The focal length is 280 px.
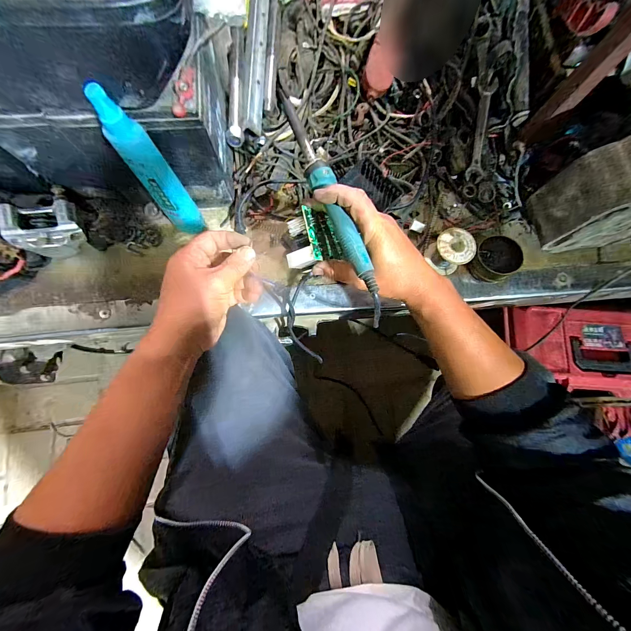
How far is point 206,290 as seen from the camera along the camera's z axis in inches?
9.93

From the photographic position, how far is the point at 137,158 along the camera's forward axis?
295mm

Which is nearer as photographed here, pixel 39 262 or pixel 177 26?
pixel 177 26

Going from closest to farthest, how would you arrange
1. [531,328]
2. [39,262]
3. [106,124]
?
1. [106,124]
2. [39,262]
3. [531,328]

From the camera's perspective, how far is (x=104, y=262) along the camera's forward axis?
0.409 meters

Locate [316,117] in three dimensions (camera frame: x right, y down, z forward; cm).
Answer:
(0.1, -32.2, 45.1)

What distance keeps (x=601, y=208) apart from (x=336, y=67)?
42.6 centimetres

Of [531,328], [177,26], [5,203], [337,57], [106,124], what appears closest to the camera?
[177,26]

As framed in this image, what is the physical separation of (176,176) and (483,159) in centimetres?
44.5

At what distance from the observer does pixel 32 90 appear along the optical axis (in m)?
0.250

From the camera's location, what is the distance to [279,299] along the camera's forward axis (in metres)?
0.414

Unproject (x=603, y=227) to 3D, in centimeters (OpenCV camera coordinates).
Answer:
(38.4, -11.7, 37.1)

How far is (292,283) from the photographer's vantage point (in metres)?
0.416

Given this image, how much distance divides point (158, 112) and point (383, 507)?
1.664ft

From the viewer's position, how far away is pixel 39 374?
23.80 inches

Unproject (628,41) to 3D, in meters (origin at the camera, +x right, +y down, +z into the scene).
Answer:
(0.333, -0.292, 0.296)

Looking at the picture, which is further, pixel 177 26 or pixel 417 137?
pixel 417 137

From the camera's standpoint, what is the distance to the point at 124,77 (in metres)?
0.235

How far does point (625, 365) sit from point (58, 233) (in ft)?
3.391

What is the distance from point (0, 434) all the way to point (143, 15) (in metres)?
0.870

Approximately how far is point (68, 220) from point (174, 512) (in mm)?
386

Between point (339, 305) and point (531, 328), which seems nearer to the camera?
point (339, 305)

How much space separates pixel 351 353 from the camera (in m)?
0.721
